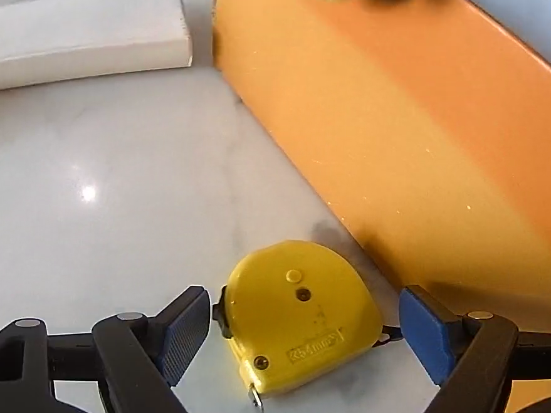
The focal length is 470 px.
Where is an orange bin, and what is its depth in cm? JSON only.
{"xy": [432, 116], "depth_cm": 13.4}
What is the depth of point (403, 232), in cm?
16.4
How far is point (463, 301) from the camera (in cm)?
14.7
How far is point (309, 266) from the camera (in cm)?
14.2
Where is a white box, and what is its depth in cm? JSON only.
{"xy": [56, 41], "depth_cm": 20.0}
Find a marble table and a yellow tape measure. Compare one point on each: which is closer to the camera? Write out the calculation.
Marble table: pixel (12, 217), depth ≈ 16.7 cm
Yellow tape measure: pixel (300, 317), depth ≈ 13.4 cm
Comparison: 13.4 < 16.7
Answer: yellow tape measure
